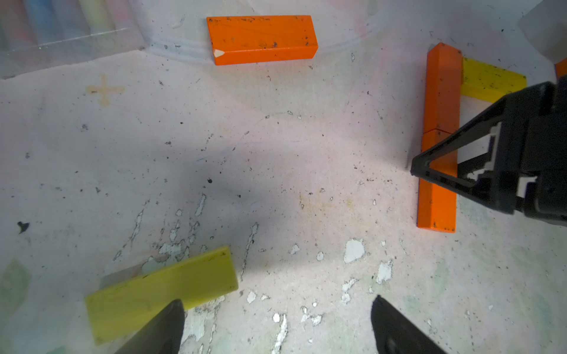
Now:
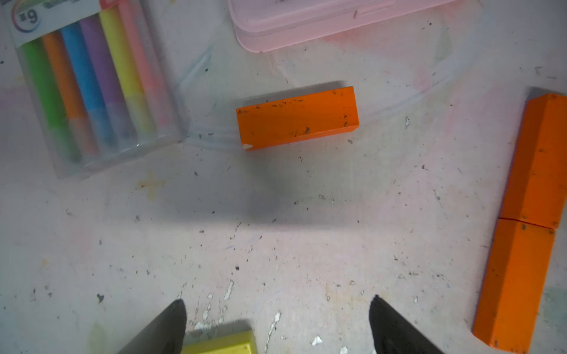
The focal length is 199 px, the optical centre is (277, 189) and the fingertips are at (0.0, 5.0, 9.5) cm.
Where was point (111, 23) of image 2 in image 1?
out of view
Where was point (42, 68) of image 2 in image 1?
out of view
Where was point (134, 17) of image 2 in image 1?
out of view
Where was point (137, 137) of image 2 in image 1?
[90, 31]
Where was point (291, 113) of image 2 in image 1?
[260, 28]
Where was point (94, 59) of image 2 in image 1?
out of view
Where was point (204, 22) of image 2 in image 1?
out of view
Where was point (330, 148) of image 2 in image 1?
[294, 71]
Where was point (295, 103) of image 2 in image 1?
[263, 20]
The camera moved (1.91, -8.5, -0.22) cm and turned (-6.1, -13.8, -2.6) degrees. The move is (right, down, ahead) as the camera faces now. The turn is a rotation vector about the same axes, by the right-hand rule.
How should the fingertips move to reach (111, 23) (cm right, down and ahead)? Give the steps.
Match in image 1: out of view, so can't triangulate
Depth ~ 14.9 cm
Right of the camera ~ -12.3 cm
Down from the camera ~ -11.7 cm
From the fingertips = (right, down, depth) - fingertips = (-12.3, -11.7, 14.9) - (0.0, 5.0, 9.5) = (-12.3, -16.7, 5.4) cm
If I closed now, would that point be between the fingertips? no
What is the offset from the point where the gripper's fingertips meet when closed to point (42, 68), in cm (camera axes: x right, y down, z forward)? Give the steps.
Match in image 1: out of view, so can't triangulate
Depth ~ 15.1 cm
Right of the camera ~ -17.8 cm
Down from the camera ~ -8.7 cm
From the fingertips = (right, down, depth) - fingertips = (-17.8, -8.7, 15.1) - (0.0, 5.0, 9.5) = (-17.8, -13.7, 5.6) cm
If I closed now, would that point be between the fingertips? no
